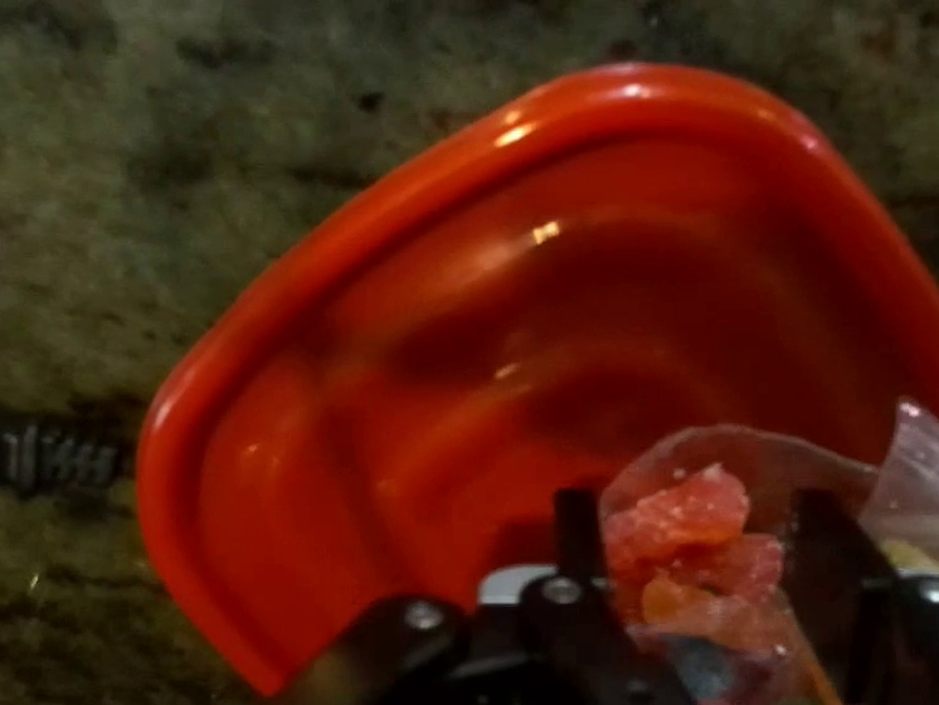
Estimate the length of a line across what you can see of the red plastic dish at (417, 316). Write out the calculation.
Physical size ≈ 14.2 cm
Edges: (138, 472), (901, 233)
Size in pixels = √((901 − 138)² + (472 − 233)²) = 800 px
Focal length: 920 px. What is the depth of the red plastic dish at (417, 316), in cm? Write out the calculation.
Distance = focal length × physical size ÷ size in pixels = 920 × 14.2 ÷ 800 = 16.3 cm
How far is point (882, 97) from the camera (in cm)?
15.5
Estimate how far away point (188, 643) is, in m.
0.214
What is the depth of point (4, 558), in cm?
20.2
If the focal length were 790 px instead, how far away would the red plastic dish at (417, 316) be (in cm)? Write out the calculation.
Distance = focal length × physical size ÷ size in pixels = 790 × 14.2 ÷ 800 = 14.0 cm
